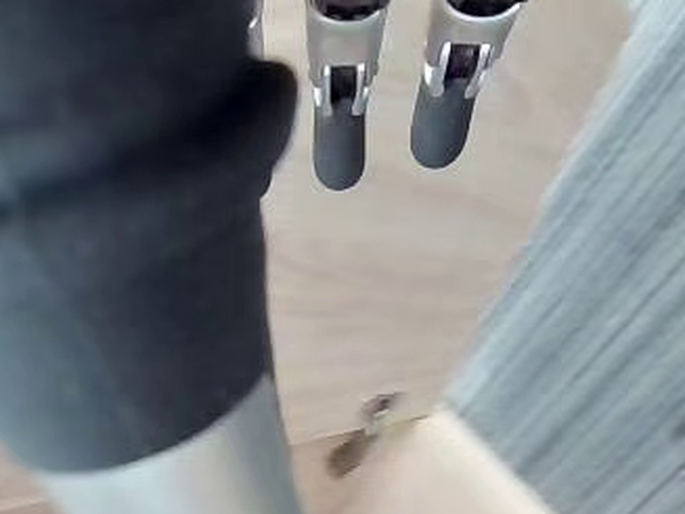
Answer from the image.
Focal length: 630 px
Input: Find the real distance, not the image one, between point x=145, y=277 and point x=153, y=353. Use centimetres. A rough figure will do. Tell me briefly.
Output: Roughly 1 cm in a straight line.
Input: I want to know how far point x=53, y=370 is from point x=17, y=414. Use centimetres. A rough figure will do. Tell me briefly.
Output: About 1 cm.
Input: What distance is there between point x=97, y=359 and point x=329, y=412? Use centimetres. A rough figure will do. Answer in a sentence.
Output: It comes to 50 cm.
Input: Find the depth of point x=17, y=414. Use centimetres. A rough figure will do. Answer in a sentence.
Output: Point x=17, y=414 sits about 7 cm away.
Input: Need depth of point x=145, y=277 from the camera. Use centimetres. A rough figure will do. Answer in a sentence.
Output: It's about 6 cm away.
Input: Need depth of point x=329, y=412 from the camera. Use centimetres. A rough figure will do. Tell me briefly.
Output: Estimated at 55 cm.
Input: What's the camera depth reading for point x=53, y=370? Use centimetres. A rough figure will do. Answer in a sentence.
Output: I'd estimate 7 cm.
